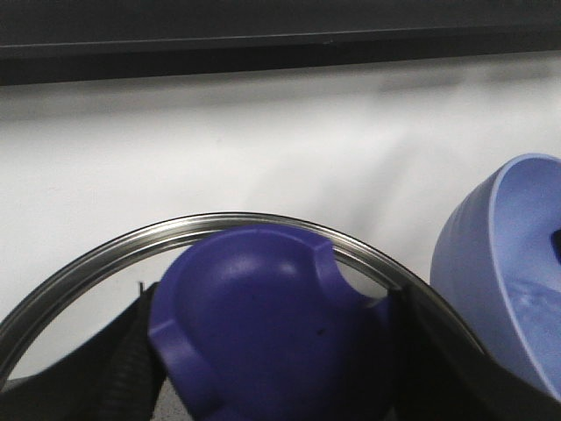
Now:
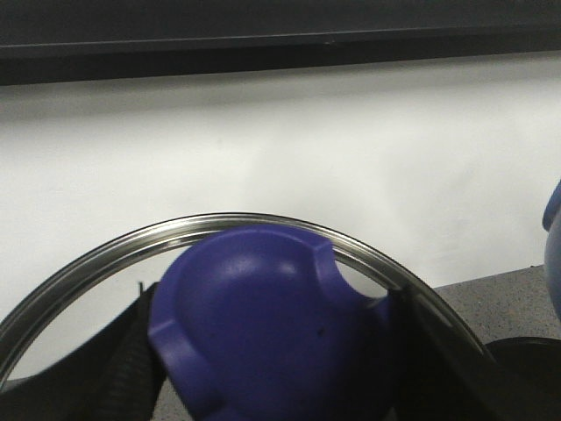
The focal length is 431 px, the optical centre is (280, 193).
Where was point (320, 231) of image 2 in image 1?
[321, 230]
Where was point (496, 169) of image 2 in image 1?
[497, 169]
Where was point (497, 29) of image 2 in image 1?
[497, 28]
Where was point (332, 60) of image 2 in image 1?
[332, 60]
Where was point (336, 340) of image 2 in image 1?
moved
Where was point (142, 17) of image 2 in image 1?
[140, 18]
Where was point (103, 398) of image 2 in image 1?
on the gripper
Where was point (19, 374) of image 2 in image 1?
[19, 374]
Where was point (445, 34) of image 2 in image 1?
[445, 34]
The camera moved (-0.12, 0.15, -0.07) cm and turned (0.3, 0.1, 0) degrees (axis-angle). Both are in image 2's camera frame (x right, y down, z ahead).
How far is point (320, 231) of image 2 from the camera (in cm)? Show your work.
Same point in image 1: (321, 230)
Lens distortion: small
Corrected for the turn = (321, 230) rotated by (-0.3, -0.1, 0) degrees = (320, 232)
Disparity in y = 232 − 231 = 1 px, too small to triangulate
Depth by eye ≈ 19.1 cm
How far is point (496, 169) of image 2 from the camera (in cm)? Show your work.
Same point in image 1: (497, 169)
Lens distortion: small
Corrected for the turn = (497, 169) rotated by (-0.3, -0.1, 0) degrees = (496, 171)
Disparity in y = 171 − 169 = 2 px, too small to triangulate
Depth by eye ≈ 45.8 cm
